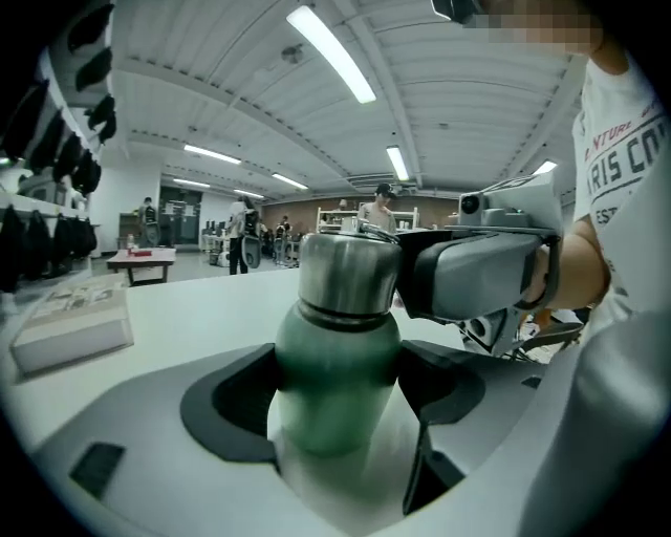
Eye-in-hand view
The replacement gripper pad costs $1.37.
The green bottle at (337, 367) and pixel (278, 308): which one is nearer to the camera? green bottle at (337, 367)
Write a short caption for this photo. A gripper holds a green bottle with a metallic top over a white table in a busy workshop-like room.
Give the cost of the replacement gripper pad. The replacement gripper pad costs $1.37.
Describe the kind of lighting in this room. Bright overhead strip lights
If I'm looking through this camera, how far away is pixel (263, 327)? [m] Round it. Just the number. 0.2
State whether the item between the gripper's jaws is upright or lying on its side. Upright
